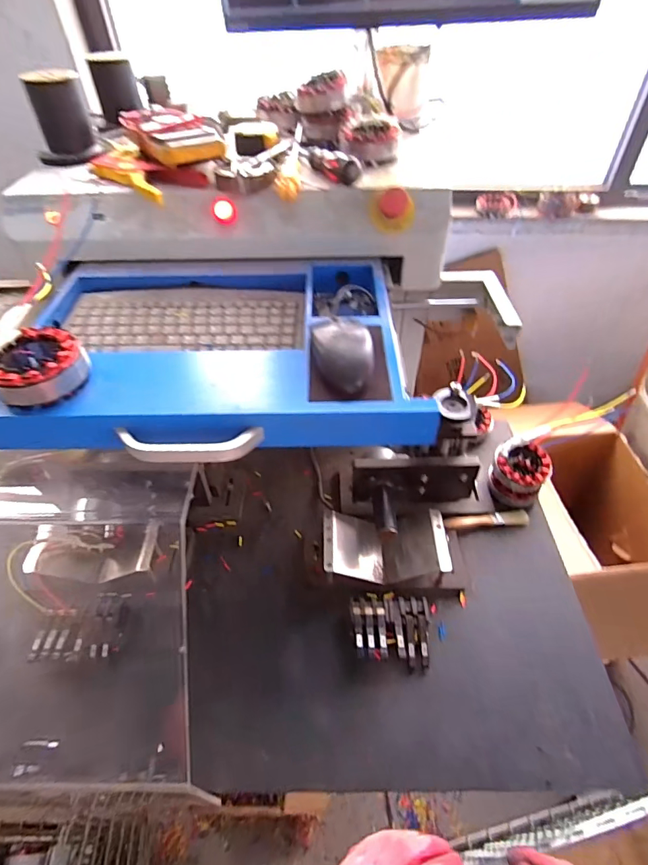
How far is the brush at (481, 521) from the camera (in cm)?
75.7
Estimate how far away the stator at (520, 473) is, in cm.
77.5
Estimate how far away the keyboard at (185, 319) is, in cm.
57.0
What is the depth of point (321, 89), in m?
0.693
